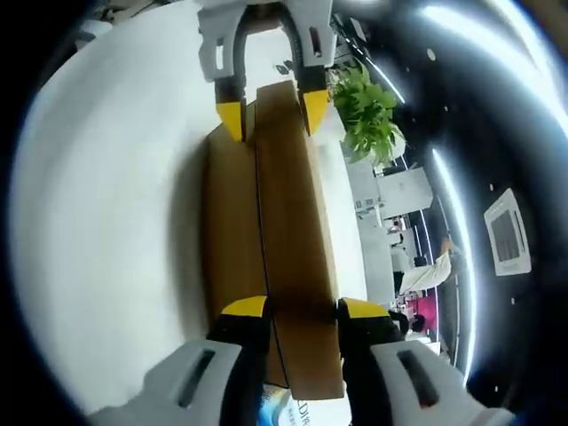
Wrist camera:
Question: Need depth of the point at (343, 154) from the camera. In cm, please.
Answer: 112.0 centimetres

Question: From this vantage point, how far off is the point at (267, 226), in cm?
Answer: 13.0 centimetres

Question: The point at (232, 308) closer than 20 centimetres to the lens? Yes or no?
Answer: Yes

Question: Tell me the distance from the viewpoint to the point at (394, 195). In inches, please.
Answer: 181.3 inches

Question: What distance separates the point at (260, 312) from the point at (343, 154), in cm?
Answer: 116.8 centimetres

